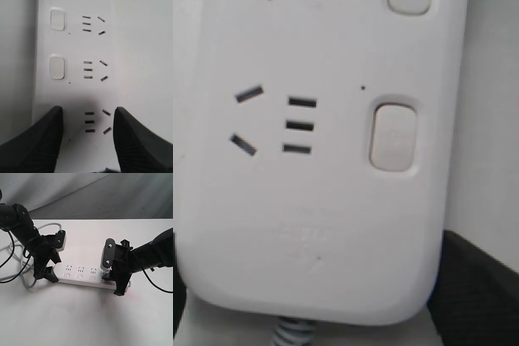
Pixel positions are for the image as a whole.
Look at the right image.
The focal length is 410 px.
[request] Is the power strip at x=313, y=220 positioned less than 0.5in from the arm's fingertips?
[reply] nope
